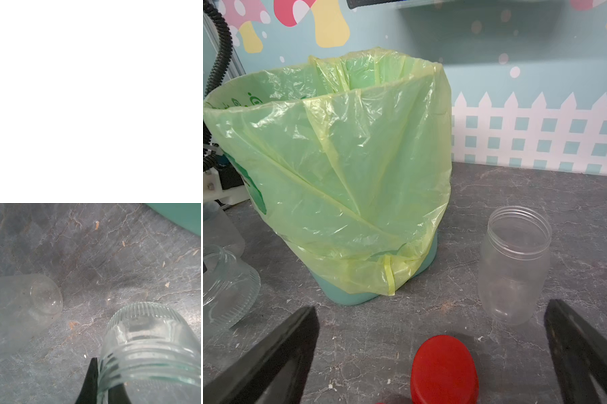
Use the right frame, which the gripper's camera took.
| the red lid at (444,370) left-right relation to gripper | right |
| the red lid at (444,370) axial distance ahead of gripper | 6.9 centimeters |
